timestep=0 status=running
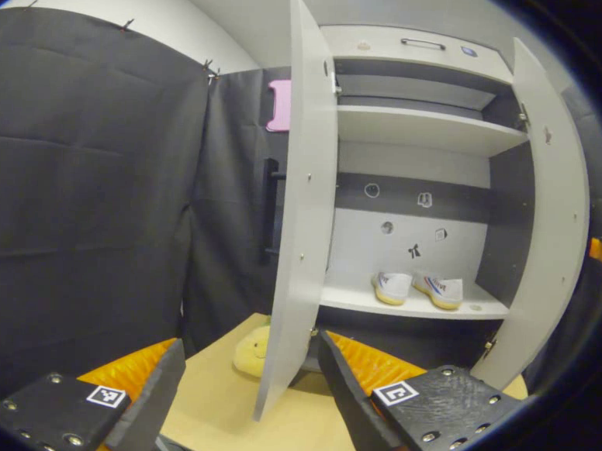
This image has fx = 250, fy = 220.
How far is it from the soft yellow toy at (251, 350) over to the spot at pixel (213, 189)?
793 millimetres.

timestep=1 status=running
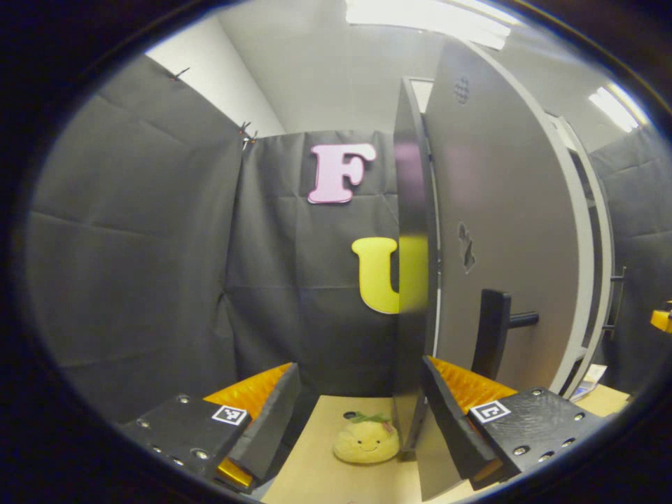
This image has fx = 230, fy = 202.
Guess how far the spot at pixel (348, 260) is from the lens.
842 millimetres.

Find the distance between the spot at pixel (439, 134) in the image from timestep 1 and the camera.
273 millimetres.

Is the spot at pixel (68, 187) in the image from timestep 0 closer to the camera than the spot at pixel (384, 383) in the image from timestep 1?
Yes.

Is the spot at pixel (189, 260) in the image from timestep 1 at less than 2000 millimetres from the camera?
Yes.

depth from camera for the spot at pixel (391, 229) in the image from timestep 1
848 millimetres.

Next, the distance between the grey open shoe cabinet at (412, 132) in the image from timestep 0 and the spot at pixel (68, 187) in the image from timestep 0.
1076 millimetres.

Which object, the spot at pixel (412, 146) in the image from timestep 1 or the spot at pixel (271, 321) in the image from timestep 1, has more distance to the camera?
The spot at pixel (271, 321) in the image from timestep 1.

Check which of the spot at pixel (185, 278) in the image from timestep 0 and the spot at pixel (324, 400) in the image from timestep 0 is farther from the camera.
The spot at pixel (185, 278) in the image from timestep 0.

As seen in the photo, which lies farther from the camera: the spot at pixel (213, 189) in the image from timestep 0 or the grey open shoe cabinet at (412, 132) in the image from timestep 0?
The spot at pixel (213, 189) in the image from timestep 0.

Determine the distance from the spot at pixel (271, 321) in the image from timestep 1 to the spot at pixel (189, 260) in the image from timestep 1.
400 millimetres.

